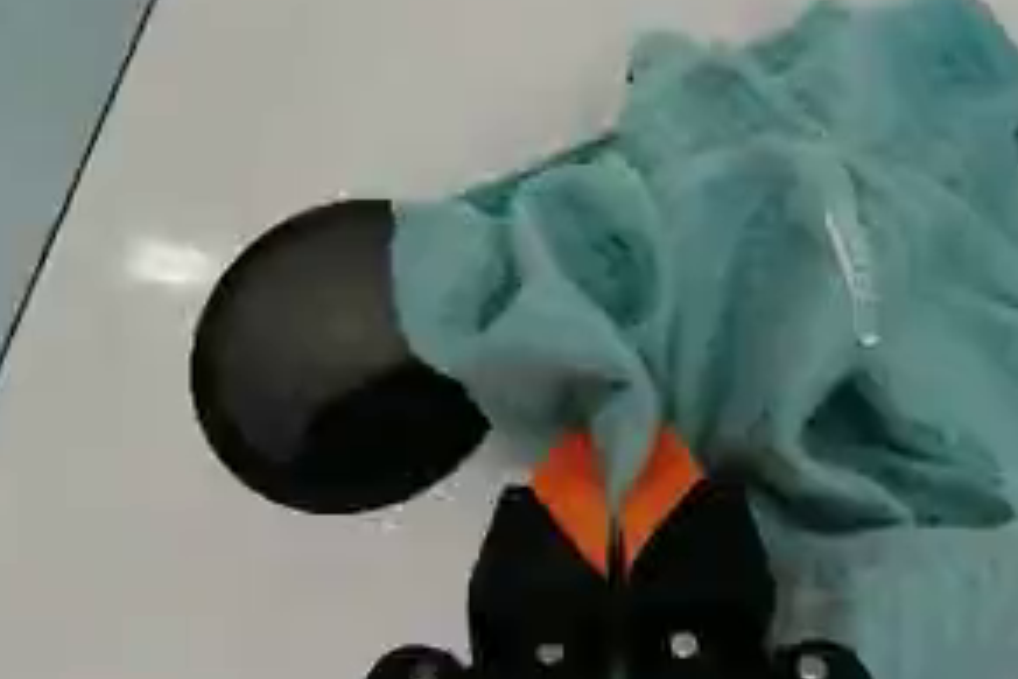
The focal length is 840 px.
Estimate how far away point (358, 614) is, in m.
0.21
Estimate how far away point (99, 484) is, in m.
0.22
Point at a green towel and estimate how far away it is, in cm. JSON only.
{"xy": [806, 271], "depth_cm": 17.6}
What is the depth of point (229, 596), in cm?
21.4
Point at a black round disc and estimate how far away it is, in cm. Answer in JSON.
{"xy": [323, 411], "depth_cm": 22.7}
